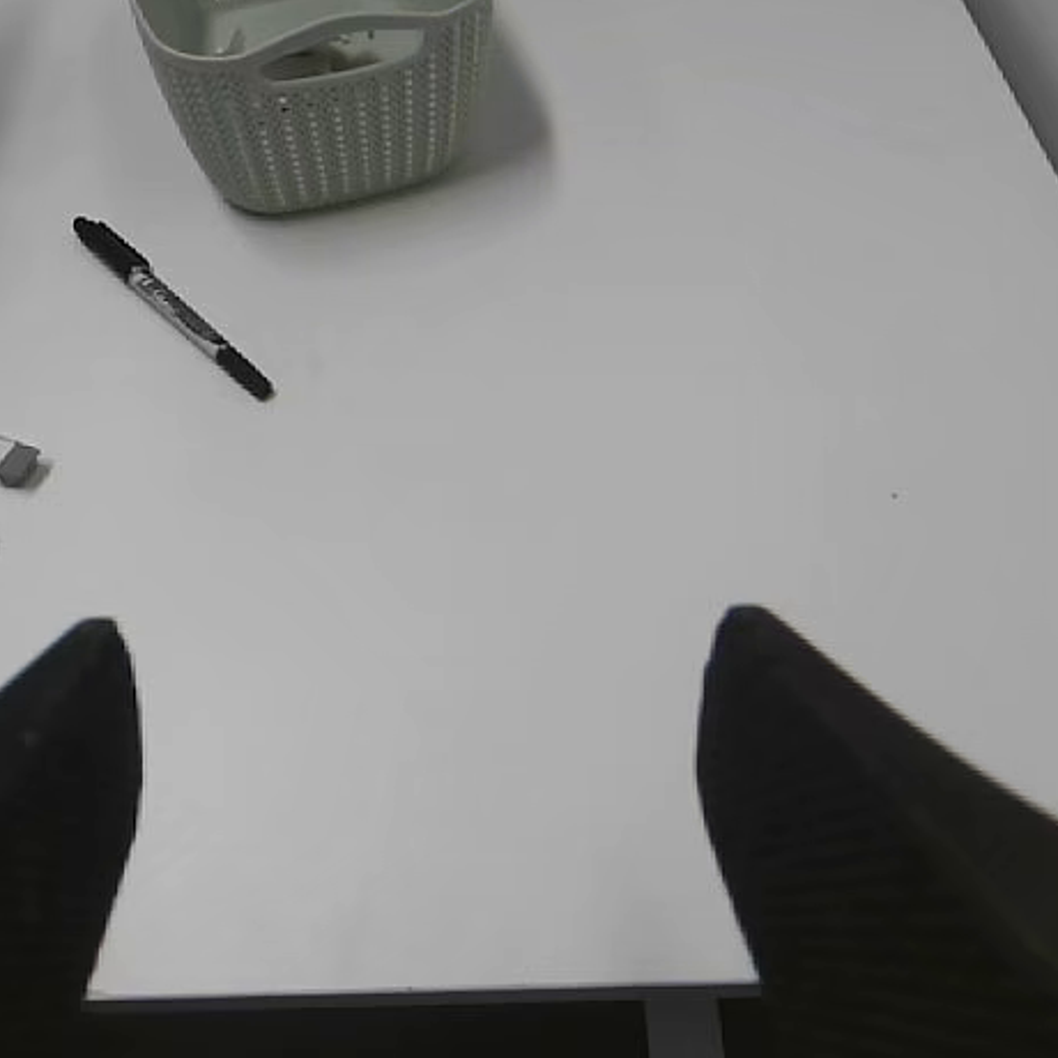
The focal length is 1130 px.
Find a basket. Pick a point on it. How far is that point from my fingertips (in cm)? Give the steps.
Where the fingertips would meet: at (423, 699), depth ≈ 12.1 cm
Basket: at (320, 74), depth ≈ 48.5 cm
Forward = object depth - fingertip depth = 48.5 - 12.1 = 36.4 cm
Right of the fingertips ≈ -4.8 cm
Down from the fingertips ≈ -19.2 cm
Distance = √(forward² + right² + down²) = √(36.4² + (-4.8)² + (-19.2)²) = 41.4 cm
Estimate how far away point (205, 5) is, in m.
0.61
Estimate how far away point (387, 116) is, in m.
0.50
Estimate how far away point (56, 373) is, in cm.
46.5
